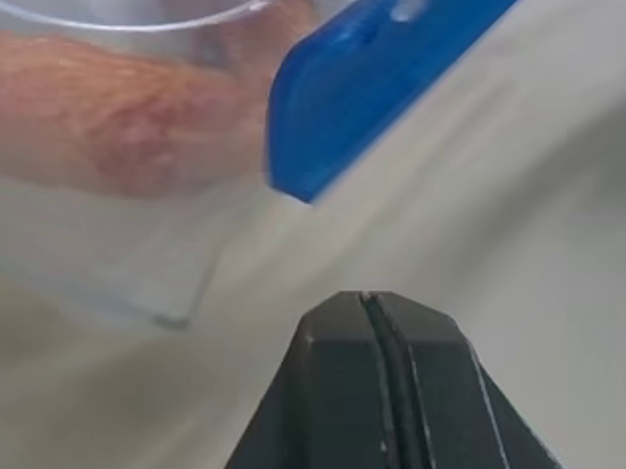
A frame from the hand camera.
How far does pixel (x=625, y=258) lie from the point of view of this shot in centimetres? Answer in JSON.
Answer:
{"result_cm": 18.8}
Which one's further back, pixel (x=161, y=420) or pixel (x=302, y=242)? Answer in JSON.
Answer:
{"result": "pixel (x=302, y=242)"}
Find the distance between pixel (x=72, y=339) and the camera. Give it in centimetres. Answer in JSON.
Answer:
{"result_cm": 14.3}
